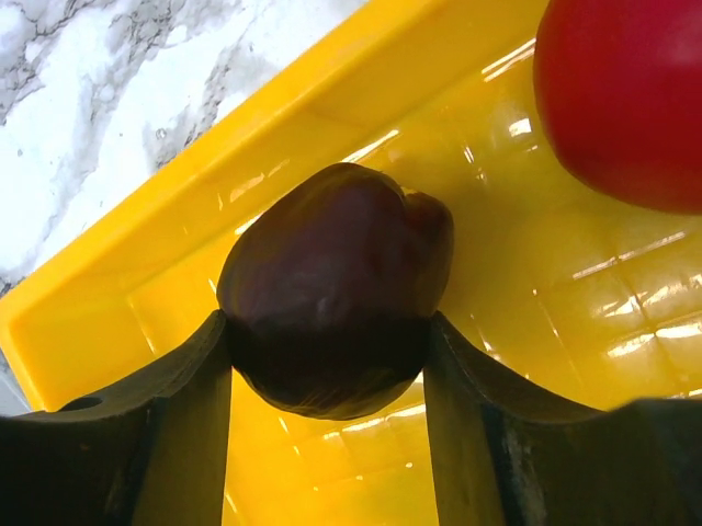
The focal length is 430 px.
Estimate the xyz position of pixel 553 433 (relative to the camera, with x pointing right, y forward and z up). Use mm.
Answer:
(22, 46, -18)

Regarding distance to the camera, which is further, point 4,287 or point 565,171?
point 4,287

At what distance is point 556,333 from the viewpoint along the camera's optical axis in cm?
16.0

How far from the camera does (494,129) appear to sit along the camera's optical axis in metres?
0.15

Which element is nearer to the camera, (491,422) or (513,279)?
(491,422)

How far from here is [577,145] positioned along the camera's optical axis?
0.10 metres

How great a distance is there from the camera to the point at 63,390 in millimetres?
193

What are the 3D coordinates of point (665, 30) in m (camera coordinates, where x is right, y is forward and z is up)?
(0.055, 0.075, 0.042)

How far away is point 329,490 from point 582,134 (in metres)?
0.20

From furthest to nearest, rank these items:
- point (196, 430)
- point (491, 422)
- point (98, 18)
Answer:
point (98, 18), point (196, 430), point (491, 422)

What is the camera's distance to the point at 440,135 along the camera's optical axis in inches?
6.37

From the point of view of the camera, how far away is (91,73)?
227mm

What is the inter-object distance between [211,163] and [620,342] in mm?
153

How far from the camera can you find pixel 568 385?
16.2cm

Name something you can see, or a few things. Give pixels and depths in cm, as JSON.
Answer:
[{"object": "purple eggplant", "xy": [333, 297], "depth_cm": 11.0}, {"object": "red tomato", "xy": [626, 99], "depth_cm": 8.4}]

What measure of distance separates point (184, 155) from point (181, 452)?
9.4 centimetres

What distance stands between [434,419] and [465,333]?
0.07m

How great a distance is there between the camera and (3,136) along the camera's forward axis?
0.26 m
